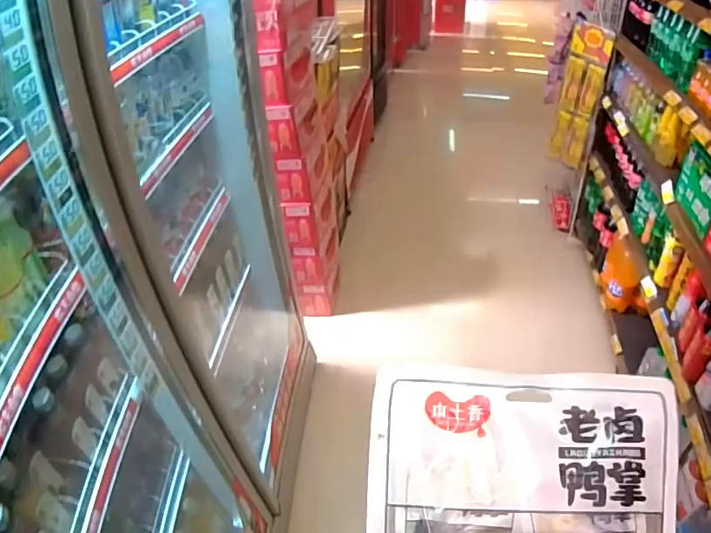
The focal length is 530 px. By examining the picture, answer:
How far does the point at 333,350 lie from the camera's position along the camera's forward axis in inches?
77.87

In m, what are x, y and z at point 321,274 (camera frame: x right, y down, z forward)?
(-0.133, 0.029, 2.076)

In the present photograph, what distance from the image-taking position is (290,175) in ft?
5.709

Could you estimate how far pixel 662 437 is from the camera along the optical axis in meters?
0.278

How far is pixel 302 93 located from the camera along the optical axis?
163.7 cm

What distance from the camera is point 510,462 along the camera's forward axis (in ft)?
0.946

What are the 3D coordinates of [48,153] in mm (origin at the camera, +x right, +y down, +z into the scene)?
(-399, -156, 591)

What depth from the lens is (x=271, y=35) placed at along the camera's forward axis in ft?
4.671

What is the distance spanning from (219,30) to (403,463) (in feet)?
3.738

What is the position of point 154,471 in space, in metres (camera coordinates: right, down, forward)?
(-0.469, 0.426, 1.071)

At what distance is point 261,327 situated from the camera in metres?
1.735

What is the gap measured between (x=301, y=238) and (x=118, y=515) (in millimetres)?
1214

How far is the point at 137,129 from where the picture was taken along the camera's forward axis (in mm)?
1024

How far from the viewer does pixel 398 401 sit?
32.6 centimetres
